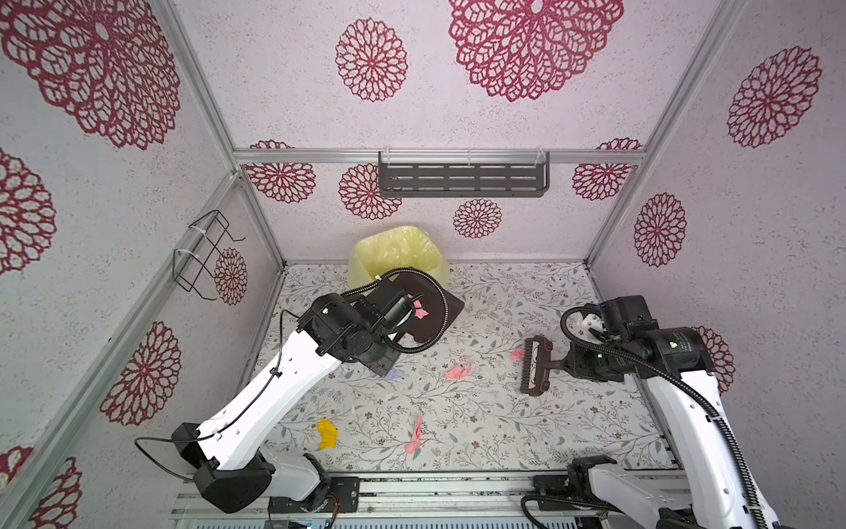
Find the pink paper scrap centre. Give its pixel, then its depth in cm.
(460, 371), 94.6 cm
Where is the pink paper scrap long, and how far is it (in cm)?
(411, 448), 81.4 cm
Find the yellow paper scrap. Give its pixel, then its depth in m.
(329, 434), 0.834 m
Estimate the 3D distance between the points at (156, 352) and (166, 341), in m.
0.03
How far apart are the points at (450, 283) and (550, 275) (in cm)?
37.2
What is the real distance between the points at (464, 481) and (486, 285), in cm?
62.4
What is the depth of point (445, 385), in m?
0.94
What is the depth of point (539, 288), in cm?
116.2
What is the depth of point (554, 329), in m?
1.05
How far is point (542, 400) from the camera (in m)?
0.91
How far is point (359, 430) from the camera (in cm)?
85.1
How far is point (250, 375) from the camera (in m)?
0.96
